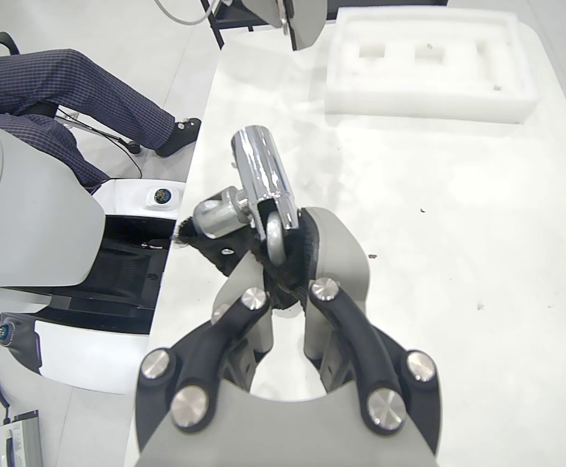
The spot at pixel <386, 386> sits 2.4 inches from the camera.
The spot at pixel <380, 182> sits 14.3 inches from the camera.
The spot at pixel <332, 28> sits 19.1 inches from the camera.
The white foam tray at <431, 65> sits 14.7 inches from the camera.
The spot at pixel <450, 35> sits 15.0 inches from the camera.
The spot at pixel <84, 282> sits 27.8 inches from the camera.
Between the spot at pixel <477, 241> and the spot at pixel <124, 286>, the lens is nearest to the spot at pixel <477, 241>.
